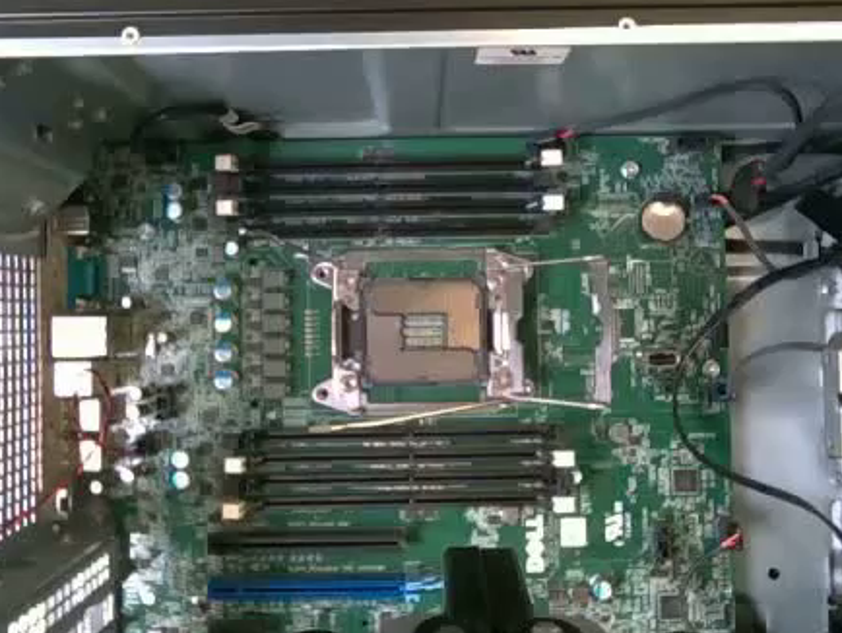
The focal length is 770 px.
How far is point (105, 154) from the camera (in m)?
0.365
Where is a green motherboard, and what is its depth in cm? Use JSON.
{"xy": [561, 466], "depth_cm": 34.6}
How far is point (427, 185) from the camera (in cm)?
36.2
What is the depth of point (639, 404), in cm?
36.0
